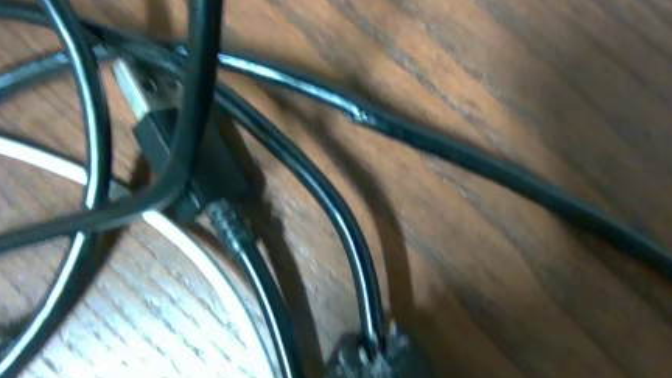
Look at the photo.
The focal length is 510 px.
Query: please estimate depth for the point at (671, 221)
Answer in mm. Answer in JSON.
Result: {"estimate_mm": 99}
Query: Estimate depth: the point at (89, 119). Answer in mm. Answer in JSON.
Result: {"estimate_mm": 103}
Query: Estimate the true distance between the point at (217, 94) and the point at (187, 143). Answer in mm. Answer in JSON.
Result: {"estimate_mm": 23}
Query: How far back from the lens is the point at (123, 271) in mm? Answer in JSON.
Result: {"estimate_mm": 106}
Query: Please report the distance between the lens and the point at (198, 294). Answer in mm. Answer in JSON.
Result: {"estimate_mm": 104}
